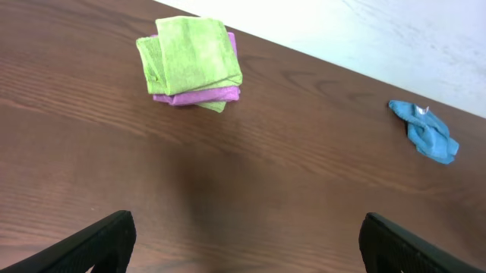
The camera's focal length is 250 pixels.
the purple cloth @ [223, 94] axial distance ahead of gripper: 36.2 centimeters
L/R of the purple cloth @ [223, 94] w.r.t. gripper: Left
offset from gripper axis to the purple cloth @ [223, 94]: 3.8 centimeters to the left; 5.5 centimeters down
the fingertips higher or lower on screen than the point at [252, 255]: Higher
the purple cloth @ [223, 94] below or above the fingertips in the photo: Above
